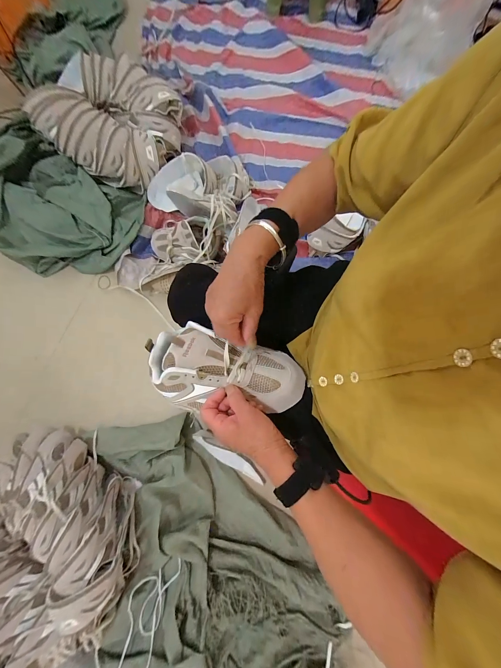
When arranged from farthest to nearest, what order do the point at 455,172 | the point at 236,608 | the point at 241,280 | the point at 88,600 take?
the point at 236,608
the point at 88,600
the point at 241,280
the point at 455,172

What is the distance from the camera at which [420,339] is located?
7.51 inches

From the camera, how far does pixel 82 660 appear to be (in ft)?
1.817

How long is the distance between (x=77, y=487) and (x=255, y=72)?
158.0 cm

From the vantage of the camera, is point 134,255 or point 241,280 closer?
point 241,280

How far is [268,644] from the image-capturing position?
1.857 ft

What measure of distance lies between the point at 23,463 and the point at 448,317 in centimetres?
90.9

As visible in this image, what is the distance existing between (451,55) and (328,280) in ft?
3.930

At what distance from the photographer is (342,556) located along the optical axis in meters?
0.219

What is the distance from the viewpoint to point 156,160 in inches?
30.89

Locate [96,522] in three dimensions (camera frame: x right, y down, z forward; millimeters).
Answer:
(-353, 434, 538)

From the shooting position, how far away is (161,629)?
581 millimetres

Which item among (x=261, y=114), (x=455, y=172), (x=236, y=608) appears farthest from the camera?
(x=261, y=114)

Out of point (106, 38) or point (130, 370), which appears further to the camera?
point (106, 38)

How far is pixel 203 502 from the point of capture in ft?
2.169

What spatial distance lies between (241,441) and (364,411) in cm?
14.8

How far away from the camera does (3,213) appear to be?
80.8cm

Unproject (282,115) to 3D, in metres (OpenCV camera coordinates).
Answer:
(0.124, -0.853, 0.916)

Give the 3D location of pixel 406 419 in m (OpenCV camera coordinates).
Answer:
(0.130, 0.071, 0.196)

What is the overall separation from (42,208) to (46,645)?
3.730ft

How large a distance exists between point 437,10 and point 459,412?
55.37 inches

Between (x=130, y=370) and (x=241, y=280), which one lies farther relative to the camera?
(x=130, y=370)

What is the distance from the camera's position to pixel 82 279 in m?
0.808
